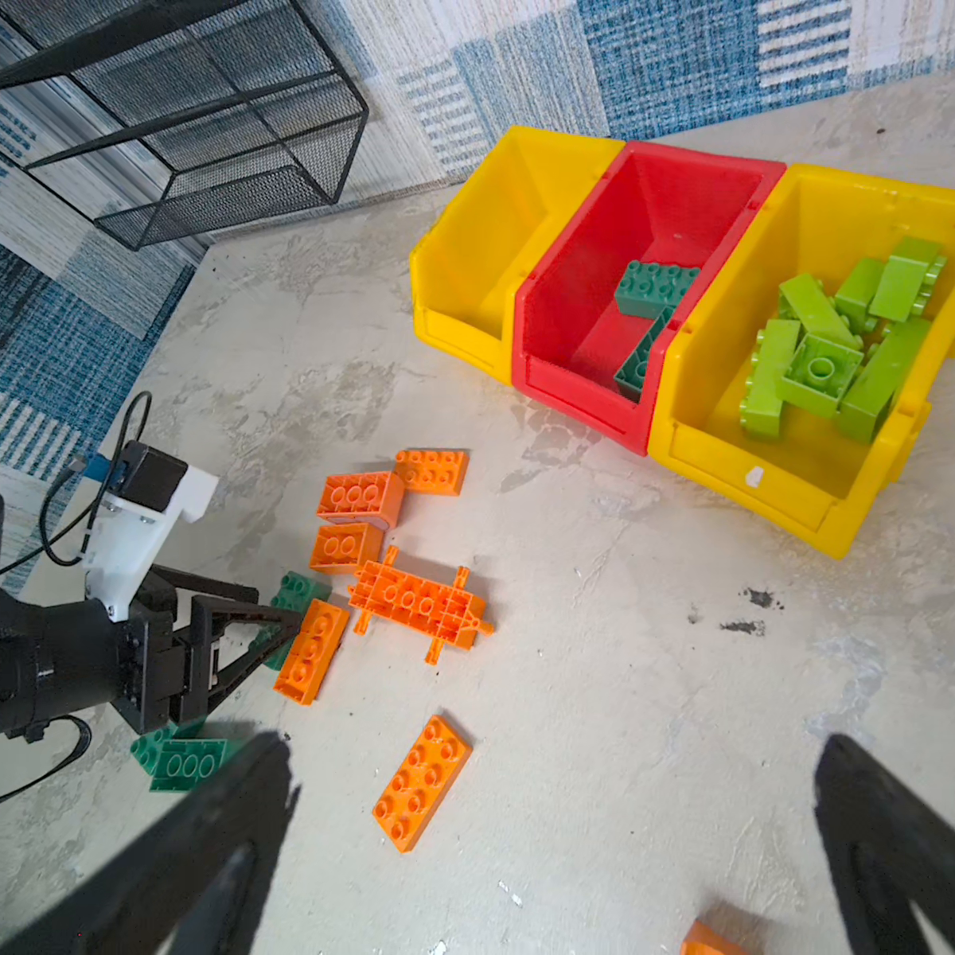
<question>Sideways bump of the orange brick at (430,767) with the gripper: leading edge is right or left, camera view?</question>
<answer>left</answer>
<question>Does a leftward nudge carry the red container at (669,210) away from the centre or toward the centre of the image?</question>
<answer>toward the centre</answer>
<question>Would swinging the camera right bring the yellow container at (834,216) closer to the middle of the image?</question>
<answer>yes</answer>
